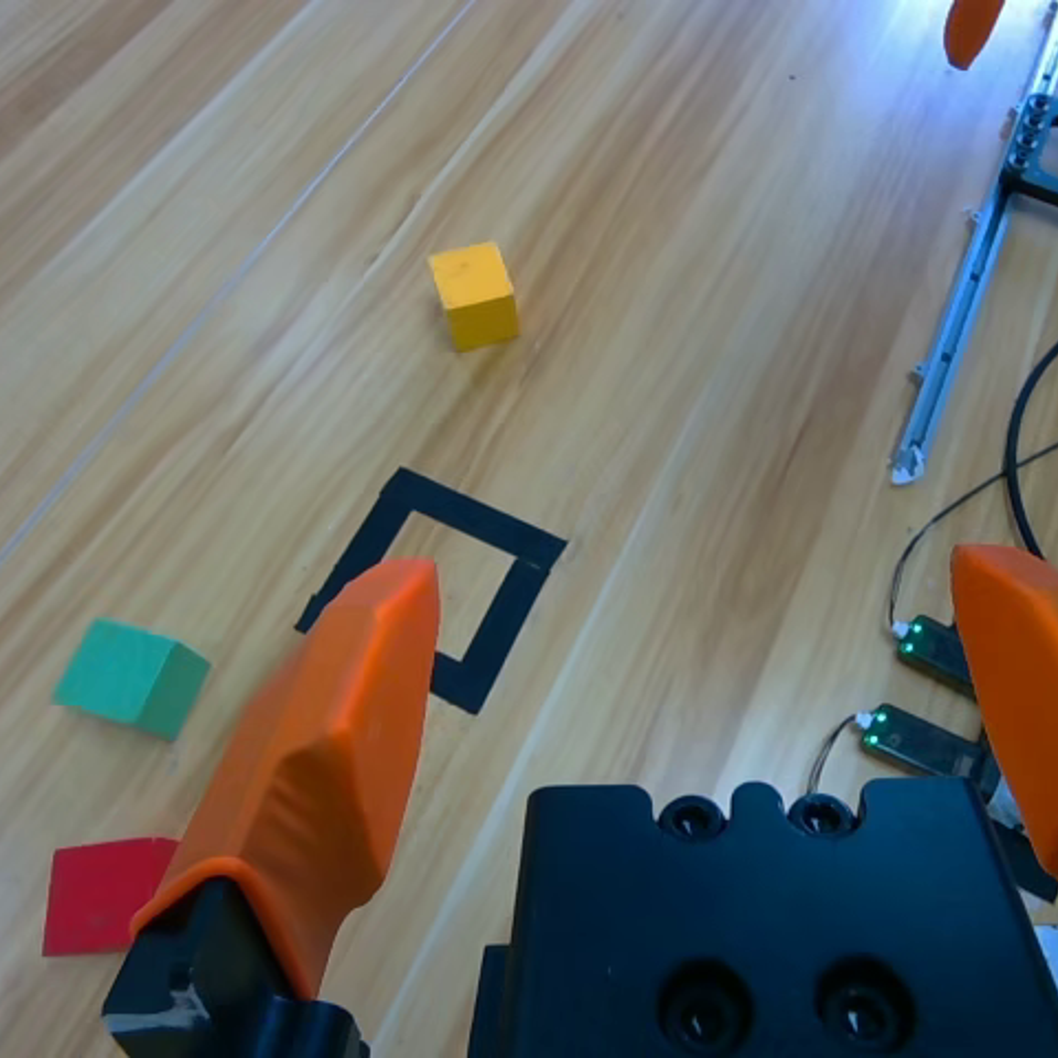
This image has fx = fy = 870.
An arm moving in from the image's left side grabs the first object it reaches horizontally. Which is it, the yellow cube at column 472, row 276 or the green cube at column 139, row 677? the green cube
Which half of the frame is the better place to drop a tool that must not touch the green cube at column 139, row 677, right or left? right
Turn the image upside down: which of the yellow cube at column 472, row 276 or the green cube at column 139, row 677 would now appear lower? the yellow cube
